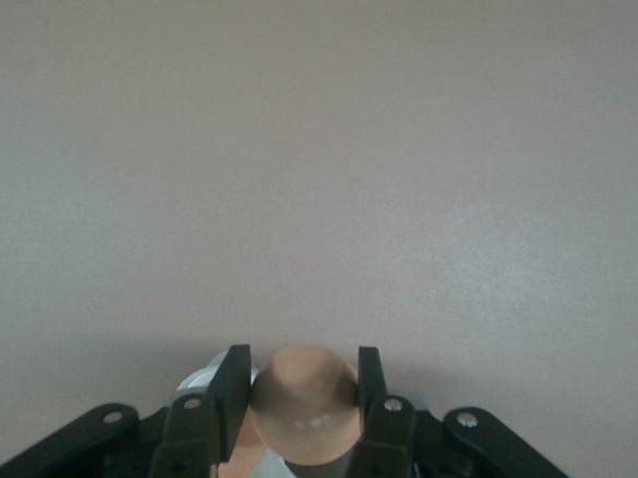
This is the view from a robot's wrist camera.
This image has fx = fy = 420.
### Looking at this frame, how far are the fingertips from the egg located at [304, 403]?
The egg located at [304, 403] is 22 mm away.

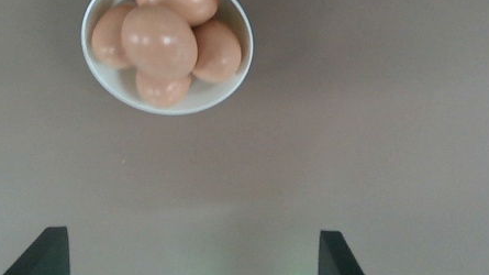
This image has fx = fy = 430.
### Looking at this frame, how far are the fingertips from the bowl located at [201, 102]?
The bowl located at [201, 102] is 172 mm away.

